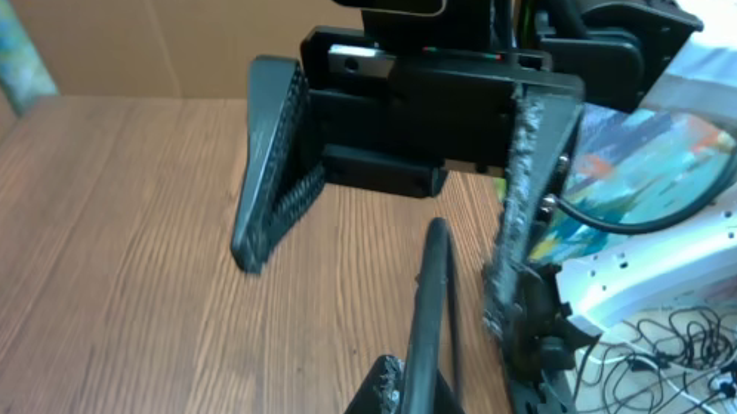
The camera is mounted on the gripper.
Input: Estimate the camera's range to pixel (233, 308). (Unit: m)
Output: 0.634
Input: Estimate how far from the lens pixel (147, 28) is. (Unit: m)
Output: 0.836
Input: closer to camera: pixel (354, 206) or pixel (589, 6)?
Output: pixel (589, 6)
